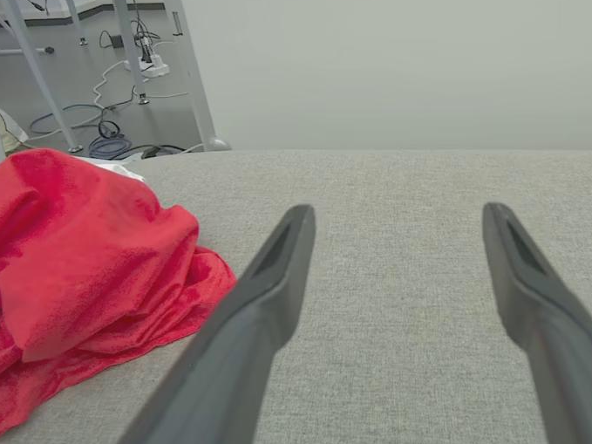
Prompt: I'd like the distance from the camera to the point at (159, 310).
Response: I'd estimate 283 mm.

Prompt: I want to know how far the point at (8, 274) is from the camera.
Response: About 245 mm from the camera.

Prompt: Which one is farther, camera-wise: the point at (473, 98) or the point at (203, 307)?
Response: I'd go with the point at (473, 98).

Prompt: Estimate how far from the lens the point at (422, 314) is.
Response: Around 264 mm.

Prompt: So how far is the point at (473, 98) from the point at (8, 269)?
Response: It's about 593 mm.

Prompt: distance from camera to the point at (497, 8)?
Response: Depth: 522 mm.

